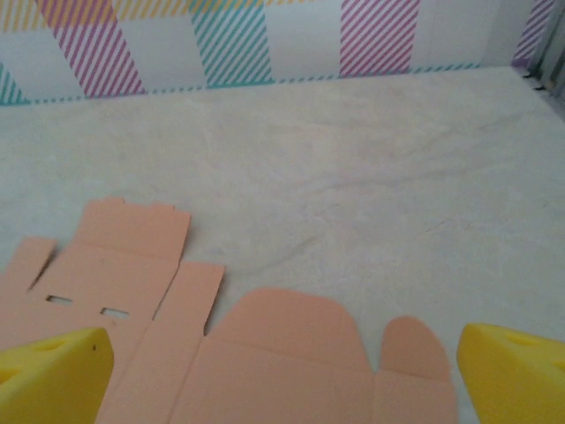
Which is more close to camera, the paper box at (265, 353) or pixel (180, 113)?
The paper box at (265, 353) is closest.
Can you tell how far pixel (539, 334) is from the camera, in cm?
Roughly 19.6 cm from the viewpoint.
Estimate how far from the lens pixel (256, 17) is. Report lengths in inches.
Close to 15.8 in.
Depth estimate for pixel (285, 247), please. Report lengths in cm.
Somewhere near 25.6 cm.
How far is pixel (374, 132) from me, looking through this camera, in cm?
Pixel (374, 132) sits about 34.1 cm away.
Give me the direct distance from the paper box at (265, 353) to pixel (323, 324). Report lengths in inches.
Close to 1.5 in.
